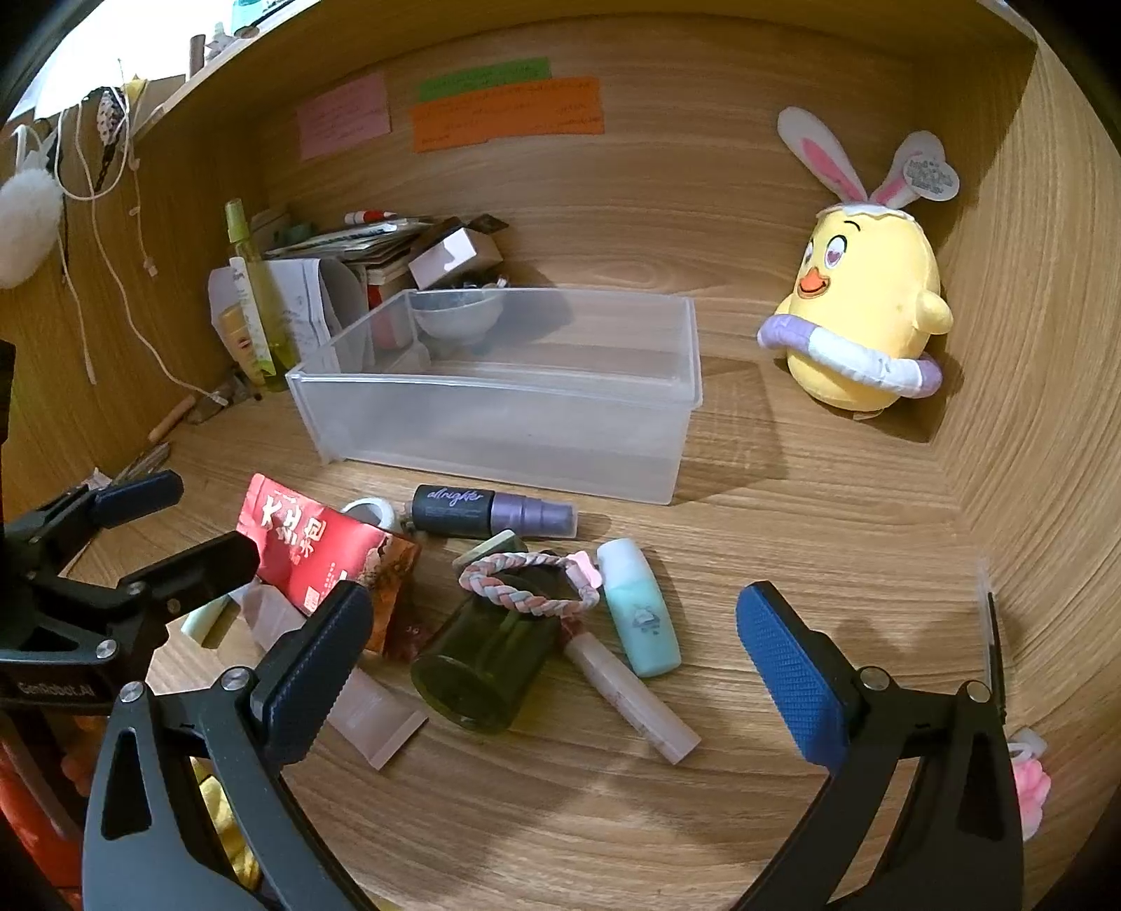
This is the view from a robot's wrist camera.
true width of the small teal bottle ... 25 mm
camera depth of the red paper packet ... 195 mm
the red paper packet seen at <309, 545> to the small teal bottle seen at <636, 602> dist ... 164 mm
